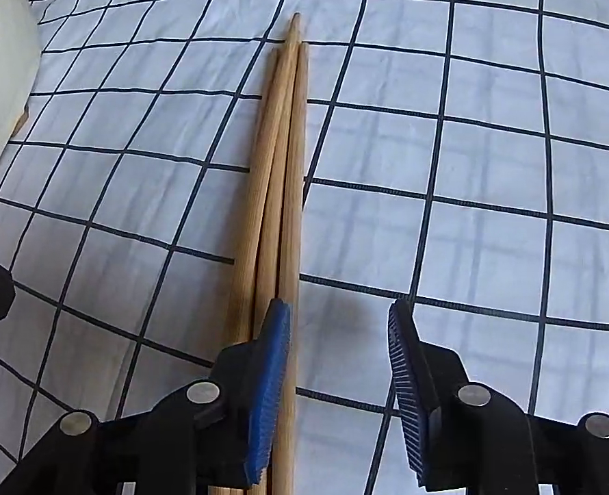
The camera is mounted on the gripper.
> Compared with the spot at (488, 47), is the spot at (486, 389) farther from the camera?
no
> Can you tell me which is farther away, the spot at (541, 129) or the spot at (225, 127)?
the spot at (225, 127)
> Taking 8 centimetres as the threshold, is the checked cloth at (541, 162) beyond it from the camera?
yes
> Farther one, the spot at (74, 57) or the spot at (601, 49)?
the spot at (74, 57)
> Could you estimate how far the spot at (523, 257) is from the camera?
around 13.6 centimetres
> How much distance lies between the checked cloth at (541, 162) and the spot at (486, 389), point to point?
around 10.9 centimetres
